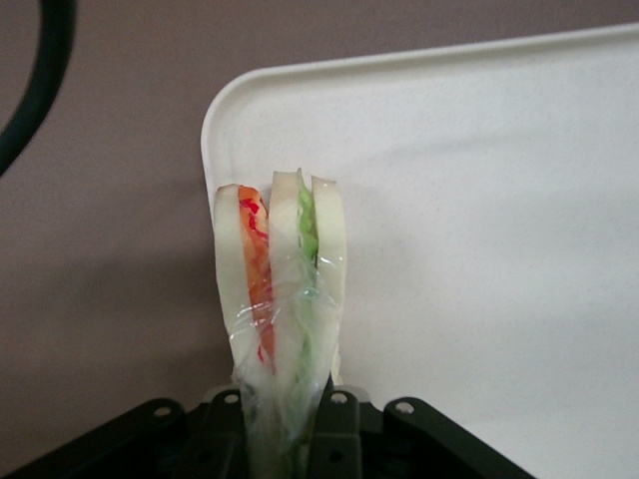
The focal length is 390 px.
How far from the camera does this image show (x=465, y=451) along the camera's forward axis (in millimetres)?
93

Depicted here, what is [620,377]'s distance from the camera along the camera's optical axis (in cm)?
20.7

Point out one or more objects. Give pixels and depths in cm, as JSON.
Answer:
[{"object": "tray", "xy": [479, 200], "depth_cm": 19.3}, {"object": "sandwich", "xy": [283, 299], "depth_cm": 13.4}]

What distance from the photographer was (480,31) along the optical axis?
18.4cm

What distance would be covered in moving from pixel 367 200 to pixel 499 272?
0.08 meters

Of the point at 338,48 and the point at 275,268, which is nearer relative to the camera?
the point at 275,268

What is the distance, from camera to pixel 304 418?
11.5 centimetres

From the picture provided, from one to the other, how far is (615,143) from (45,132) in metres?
0.28

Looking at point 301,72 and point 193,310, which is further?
point 193,310

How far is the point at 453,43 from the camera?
18.5 cm

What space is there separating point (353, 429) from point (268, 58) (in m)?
0.17

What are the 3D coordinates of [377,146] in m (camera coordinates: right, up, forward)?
(0.027, 0.048, 0.190)

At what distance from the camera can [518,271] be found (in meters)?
0.20

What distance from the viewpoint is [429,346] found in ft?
0.67

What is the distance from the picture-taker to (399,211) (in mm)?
194

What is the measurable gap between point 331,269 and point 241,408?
0.190ft

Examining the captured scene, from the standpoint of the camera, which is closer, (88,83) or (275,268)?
(275,268)

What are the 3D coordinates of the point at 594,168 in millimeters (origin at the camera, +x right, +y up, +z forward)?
(136, 38, 191)
